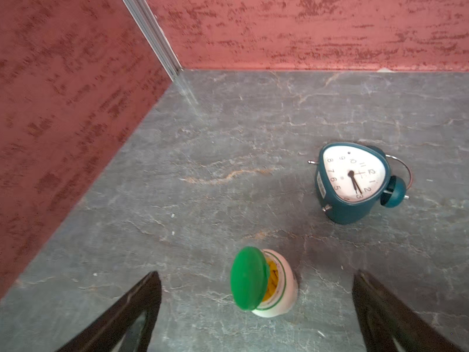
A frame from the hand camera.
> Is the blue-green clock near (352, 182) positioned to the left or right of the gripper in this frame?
right
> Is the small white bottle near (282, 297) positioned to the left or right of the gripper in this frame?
right
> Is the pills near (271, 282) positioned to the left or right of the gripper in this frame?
right
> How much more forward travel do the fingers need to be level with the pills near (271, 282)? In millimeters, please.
approx. 33 millimeters
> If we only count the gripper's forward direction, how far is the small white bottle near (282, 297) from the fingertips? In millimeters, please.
approx. 36 millimeters
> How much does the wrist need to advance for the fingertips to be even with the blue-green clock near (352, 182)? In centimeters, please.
approx. 13.9 centimeters
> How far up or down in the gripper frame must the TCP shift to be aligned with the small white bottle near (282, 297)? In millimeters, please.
down by 67 millimeters
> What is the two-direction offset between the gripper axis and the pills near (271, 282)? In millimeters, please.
right by 14 millimeters, down by 45 millimeters
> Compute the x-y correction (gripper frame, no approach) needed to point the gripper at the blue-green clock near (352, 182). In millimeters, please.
right by 118 millimeters, down by 28 millimeters
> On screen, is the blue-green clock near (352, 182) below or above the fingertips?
above
